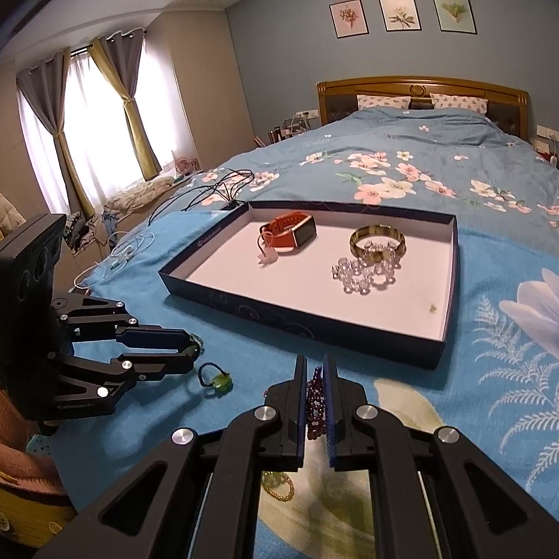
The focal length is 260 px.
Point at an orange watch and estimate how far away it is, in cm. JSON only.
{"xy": [293, 229], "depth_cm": 29.2}
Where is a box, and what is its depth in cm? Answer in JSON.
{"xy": [400, 323], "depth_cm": 20.2}
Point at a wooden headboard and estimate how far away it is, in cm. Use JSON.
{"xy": [343, 96], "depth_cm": 176.8}
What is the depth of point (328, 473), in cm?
12.8
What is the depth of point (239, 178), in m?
1.009
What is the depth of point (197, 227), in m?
0.420
